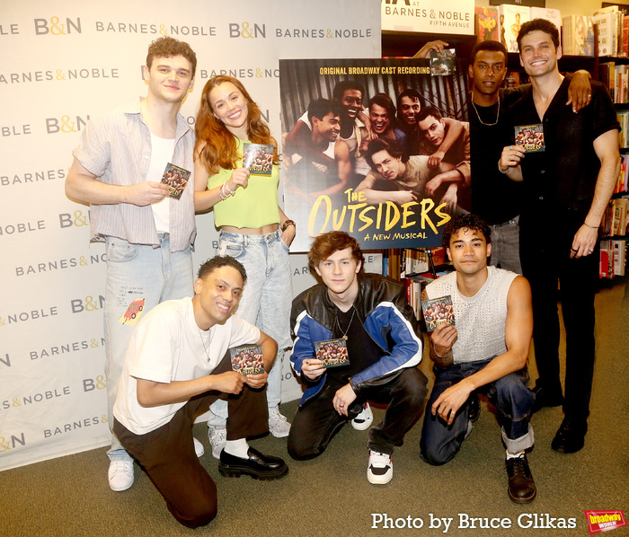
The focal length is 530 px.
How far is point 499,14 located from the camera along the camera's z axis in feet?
15.5

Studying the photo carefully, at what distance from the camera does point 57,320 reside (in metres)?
2.84

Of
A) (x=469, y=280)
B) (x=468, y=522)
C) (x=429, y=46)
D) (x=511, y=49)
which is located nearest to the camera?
(x=468, y=522)

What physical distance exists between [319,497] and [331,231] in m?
1.39

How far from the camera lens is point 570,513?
224 centimetres

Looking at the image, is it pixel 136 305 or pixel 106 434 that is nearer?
pixel 136 305

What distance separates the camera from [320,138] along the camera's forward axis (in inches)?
118

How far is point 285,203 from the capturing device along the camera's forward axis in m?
2.99

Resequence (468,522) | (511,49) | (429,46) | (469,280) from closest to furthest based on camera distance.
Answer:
1. (468,522)
2. (469,280)
3. (429,46)
4. (511,49)

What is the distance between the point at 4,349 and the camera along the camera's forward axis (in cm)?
277

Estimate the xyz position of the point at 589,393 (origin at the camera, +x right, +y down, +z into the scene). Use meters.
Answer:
(1.39, 0.63, 2.69)

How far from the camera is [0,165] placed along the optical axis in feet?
8.64

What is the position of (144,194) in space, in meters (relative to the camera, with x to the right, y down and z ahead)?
(-0.76, -0.33, 2.39)

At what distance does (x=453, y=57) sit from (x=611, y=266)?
3.93m

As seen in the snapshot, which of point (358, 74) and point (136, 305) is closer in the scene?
point (136, 305)

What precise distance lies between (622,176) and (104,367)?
5590mm

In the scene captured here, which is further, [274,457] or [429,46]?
[429,46]

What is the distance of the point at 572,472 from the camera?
2.52 m

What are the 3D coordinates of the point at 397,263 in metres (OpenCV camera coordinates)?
(0.68, -0.04, 4.38)

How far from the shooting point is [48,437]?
2.92 metres

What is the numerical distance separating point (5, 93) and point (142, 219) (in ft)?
3.09

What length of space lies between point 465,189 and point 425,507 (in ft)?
5.76

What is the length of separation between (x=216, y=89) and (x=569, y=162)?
1806 millimetres
